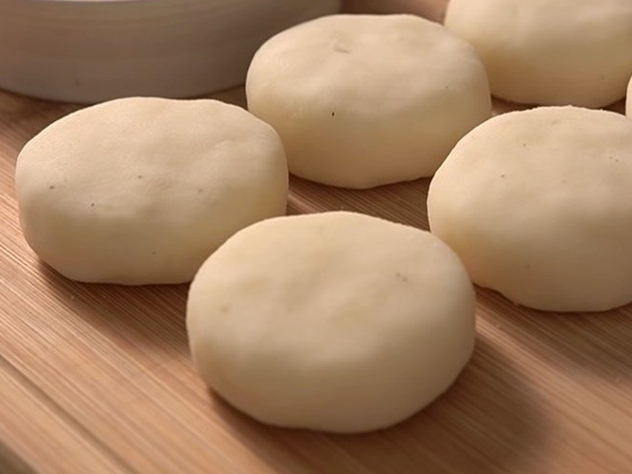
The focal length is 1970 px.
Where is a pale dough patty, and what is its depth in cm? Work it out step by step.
Pixel: (329, 322)
Edges: (187, 322), (471, 319)
Size in the image = sqrt((471 - 187)**2 + (322 - 319)**2) = 284 px
True size ~ 6.6 cm
Depth = focal length * true size / size in the image = 1970 * 6.6 / 284 = 45.8 cm
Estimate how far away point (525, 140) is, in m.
0.510
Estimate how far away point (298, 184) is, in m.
0.549
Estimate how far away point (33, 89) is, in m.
0.590
